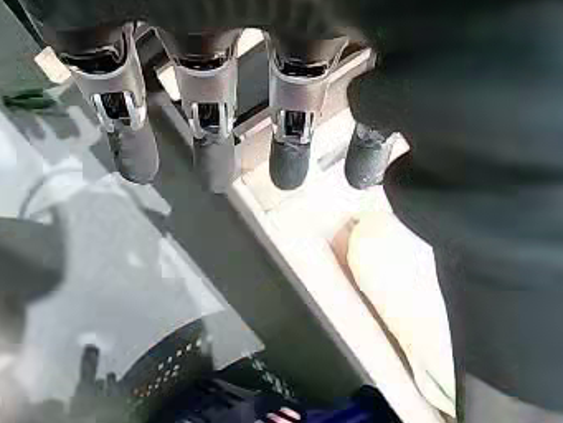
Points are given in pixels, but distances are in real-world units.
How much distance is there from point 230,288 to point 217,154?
1.492ft

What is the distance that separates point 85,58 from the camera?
0.130 m

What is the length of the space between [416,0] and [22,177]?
632 millimetres

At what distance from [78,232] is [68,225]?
14mm

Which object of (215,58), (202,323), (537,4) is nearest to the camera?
(537,4)

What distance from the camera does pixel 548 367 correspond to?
0.067 m

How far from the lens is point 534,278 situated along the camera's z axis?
0.063m

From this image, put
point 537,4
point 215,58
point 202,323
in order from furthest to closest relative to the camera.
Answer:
point 202,323 → point 215,58 → point 537,4

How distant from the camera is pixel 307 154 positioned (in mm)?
188

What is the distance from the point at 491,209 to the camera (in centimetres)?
6.2

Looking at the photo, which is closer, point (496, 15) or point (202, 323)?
point (496, 15)

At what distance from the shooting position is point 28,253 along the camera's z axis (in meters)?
0.615

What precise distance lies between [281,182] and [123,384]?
1.761 feet

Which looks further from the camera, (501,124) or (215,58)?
(215,58)

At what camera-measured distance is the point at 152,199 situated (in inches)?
23.90

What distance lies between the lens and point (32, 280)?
2.026 feet

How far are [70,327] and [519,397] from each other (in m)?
0.640

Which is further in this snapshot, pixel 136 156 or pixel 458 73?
pixel 136 156

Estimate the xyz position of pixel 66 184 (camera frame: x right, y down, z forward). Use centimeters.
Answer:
(-25.1, -3.0, 61.0)

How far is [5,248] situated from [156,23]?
60.5cm

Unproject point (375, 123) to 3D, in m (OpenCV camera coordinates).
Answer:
(0.013, -0.011, 0.073)

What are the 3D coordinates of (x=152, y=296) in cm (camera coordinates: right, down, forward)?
(-16.0, 10.6, 62.8)

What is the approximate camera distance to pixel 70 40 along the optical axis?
110mm
